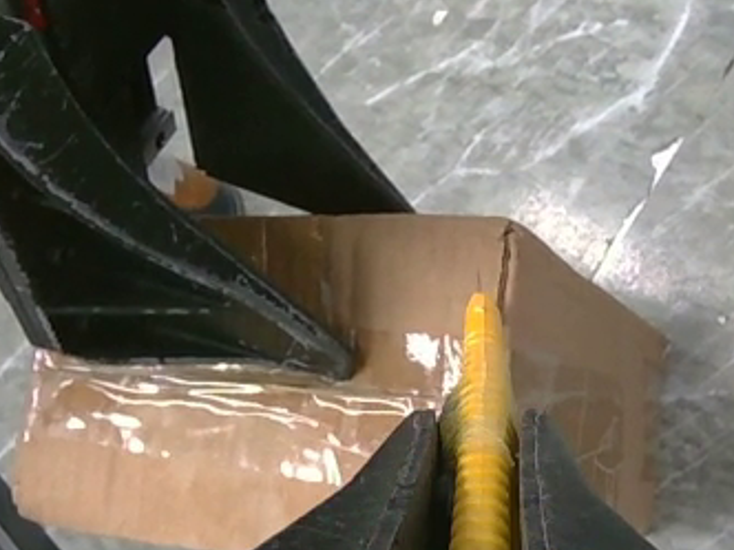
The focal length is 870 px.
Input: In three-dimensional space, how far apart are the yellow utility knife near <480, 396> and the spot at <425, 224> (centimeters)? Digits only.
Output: 10
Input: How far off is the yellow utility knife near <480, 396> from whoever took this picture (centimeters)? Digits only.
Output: 15
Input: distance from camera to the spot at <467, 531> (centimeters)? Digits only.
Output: 11
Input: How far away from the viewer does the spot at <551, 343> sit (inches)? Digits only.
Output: 10
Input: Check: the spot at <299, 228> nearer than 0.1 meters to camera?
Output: no
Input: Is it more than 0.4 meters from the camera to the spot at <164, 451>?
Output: no
